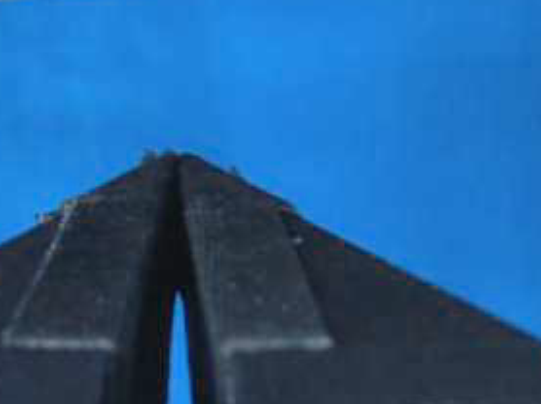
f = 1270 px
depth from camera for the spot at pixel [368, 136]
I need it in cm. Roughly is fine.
29 centimetres
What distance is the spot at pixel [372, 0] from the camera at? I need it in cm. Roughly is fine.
30 centimetres
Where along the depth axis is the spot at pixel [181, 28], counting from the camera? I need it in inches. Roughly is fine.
12 inches
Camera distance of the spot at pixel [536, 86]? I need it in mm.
291 millimetres
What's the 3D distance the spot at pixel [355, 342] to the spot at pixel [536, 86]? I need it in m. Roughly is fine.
0.20 metres
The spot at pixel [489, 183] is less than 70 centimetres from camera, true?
Yes
